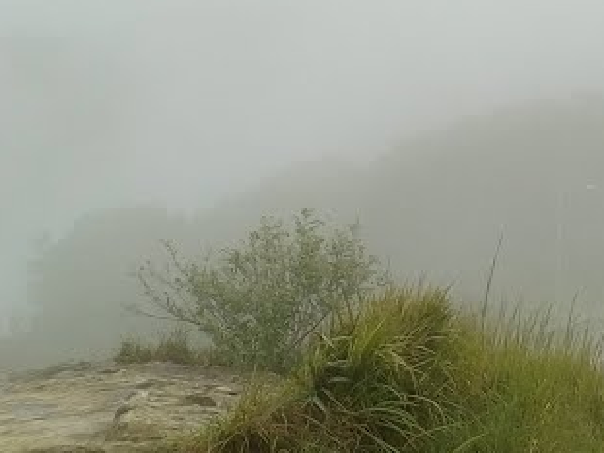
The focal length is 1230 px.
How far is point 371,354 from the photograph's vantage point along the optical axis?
27.3 ft

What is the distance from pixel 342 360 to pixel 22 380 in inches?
225

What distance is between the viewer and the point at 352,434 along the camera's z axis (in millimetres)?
8062

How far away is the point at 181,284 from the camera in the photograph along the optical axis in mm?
14404

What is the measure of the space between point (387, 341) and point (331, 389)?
51 centimetres

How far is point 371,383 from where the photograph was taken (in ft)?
27.1

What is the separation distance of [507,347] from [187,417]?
2.62 meters

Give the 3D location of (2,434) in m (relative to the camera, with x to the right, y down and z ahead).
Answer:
(-2.25, 1.56, 9.60)

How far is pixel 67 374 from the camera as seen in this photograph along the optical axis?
13032mm

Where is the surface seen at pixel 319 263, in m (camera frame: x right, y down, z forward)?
(0.21, 0.41, 13.65)

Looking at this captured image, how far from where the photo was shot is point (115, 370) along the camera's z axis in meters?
12.9

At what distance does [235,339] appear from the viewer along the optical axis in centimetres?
1317

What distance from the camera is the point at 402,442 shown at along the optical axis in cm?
809

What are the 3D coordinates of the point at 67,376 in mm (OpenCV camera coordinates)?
(-2378, 1518, 12865)

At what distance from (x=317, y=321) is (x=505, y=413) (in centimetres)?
481

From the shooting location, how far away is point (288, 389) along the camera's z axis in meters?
8.33

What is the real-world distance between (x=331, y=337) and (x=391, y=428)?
84 cm

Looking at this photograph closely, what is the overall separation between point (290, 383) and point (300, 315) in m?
4.92
